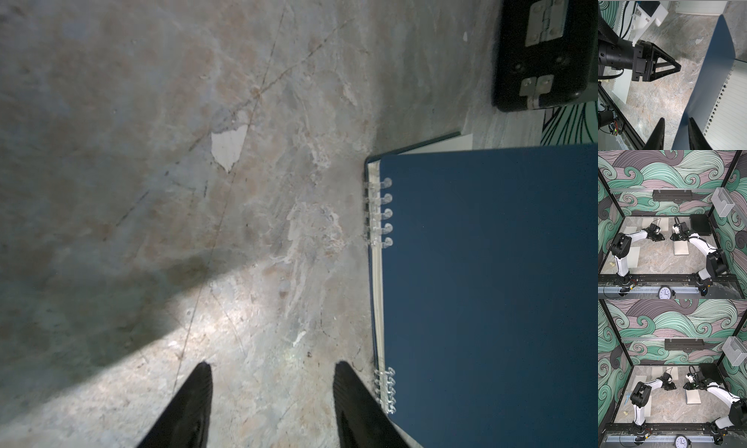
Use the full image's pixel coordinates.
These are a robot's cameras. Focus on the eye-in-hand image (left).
closest to cam between the paper scrap located at (227, 150) and the spiral binding located at (378, 209)?
Answer: the paper scrap
Pixel (488, 66) is how far from the camera?
Answer: 27.7 cm
the camera and pixel (384, 204) less than 40 cm apart?
Answer: yes
Please report the distance between the lens and pixel (122, 146).
Answer: 8.4 cm
what depth is pixel (261, 155) at
Answer: 12.1 cm
What is the direct line distance between the paper scrap located at (227, 150) and the spiral binding located at (378, 209)?
Answer: 11.3 cm
